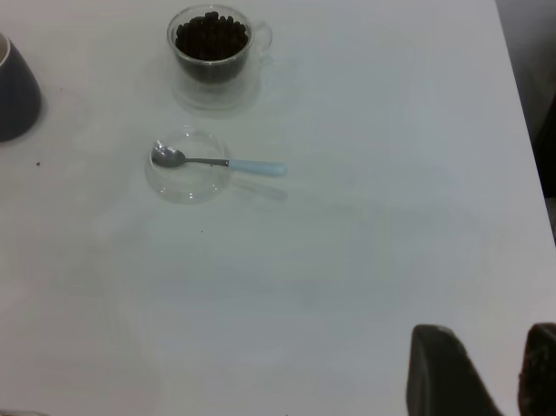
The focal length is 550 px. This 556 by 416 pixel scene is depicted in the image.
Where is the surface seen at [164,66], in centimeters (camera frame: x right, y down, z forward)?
(-12.9, -16.1, 63.3)

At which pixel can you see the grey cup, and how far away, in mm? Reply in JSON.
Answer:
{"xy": [5, 98], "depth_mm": 523}

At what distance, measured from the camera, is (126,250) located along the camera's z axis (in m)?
0.507

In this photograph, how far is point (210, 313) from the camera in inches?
18.84

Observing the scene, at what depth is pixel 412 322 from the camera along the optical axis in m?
0.483

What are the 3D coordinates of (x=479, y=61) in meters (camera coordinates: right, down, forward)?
(0.235, -0.171, 0.658)

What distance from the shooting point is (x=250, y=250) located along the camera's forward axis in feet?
1.683

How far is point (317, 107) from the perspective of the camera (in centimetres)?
61.0

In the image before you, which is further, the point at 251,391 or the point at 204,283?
the point at 204,283

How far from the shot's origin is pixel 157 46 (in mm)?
650

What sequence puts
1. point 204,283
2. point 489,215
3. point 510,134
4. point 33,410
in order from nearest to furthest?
point 33,410 < point 204,283 < point 489,215 < point 510,134

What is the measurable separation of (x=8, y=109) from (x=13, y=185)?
0.073 metres

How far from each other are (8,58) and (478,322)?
48.3 centimetres

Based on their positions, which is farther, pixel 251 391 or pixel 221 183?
pixel 221 183

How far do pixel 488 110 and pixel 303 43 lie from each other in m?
0.224

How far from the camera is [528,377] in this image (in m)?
0.127

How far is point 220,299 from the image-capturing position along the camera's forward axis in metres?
0.486

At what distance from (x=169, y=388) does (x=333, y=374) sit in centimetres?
13.2
